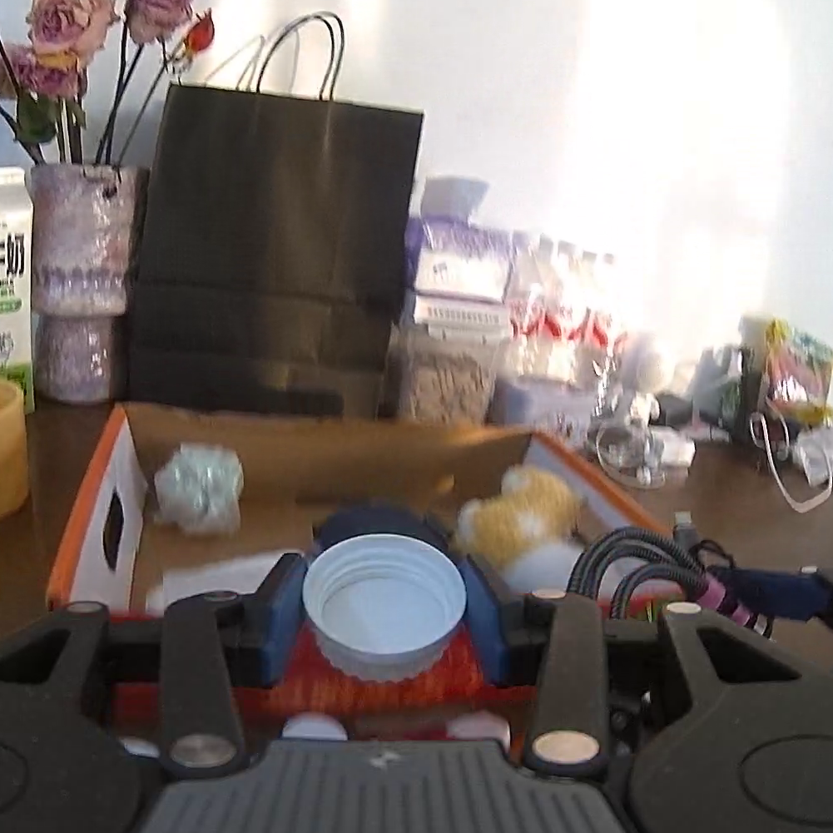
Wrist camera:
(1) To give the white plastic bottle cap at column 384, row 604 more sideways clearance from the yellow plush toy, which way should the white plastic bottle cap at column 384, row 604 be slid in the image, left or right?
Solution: left
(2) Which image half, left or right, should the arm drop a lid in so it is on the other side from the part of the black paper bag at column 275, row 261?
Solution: right
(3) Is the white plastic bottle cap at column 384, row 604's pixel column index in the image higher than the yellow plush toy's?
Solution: no
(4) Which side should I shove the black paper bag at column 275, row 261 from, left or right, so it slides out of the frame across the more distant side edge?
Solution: left
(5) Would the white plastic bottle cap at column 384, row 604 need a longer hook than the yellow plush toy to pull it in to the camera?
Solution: no
